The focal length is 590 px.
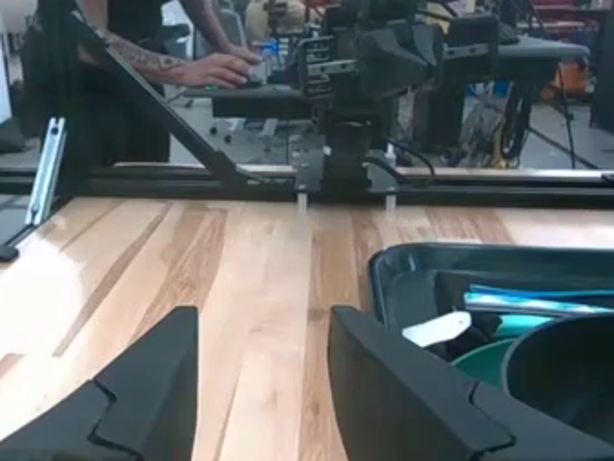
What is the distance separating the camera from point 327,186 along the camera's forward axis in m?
0.759

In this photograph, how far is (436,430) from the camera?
0.228ft

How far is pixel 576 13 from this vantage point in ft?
16.145

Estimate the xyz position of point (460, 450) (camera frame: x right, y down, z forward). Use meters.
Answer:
(0.015, 0.023, 0.065)

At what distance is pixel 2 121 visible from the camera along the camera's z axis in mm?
4467

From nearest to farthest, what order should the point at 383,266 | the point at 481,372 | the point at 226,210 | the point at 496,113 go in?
the point at 481,372 → the point at 383,266 → the point at 226,210 → the point at 496,113

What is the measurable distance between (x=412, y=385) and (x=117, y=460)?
39 mm

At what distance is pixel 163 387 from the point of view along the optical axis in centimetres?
7.1

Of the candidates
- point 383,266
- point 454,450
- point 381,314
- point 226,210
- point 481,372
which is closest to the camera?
point 454,450

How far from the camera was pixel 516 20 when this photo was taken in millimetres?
1433

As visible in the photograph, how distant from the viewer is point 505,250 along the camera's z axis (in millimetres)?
592

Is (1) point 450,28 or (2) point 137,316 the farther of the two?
(1) point 450,28

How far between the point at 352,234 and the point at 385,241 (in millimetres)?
37

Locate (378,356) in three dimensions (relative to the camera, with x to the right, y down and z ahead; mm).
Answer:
(10, 18, 86)

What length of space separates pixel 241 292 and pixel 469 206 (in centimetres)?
35.7

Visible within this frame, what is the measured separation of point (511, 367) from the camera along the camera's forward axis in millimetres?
287

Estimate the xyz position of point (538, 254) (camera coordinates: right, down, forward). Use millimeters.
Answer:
(209, 22, 589)

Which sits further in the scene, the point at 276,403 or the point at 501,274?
the point at 501,274

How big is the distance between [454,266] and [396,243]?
83mm

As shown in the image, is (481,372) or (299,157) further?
(299,157)

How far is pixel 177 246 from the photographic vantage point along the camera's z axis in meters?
0.620

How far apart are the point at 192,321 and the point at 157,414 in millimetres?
31

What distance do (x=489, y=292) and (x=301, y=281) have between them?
160 millimetres
